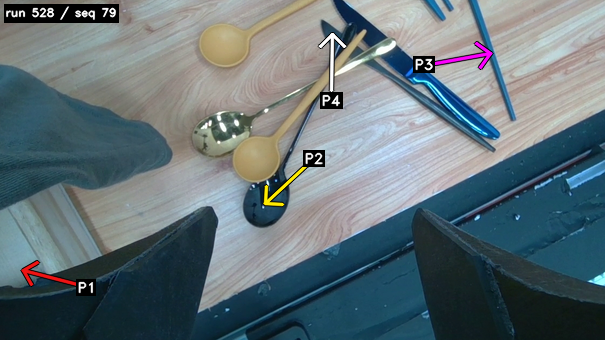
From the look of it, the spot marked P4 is 336 mm from the camera.
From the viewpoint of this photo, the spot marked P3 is 345 mm away.
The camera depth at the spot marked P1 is 317 mm.
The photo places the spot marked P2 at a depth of 304 mm.
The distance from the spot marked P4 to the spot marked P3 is 161 mm.
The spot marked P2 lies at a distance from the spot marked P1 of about 225 mm.
